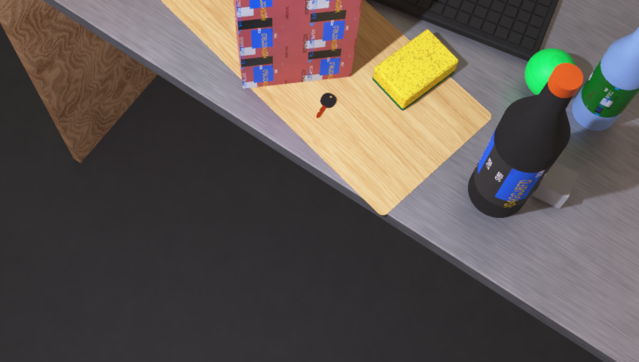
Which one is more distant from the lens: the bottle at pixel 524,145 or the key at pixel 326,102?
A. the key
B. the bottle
A
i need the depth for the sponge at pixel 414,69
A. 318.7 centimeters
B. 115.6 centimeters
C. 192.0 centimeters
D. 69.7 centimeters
B
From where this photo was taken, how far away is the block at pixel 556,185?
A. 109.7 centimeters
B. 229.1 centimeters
A
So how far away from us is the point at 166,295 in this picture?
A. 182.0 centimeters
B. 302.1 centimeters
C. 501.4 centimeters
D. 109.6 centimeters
A
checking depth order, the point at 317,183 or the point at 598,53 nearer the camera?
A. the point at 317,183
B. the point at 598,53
B
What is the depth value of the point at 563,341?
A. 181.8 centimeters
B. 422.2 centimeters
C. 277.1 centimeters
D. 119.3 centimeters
A
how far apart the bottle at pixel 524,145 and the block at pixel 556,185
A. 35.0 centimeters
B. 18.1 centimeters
B
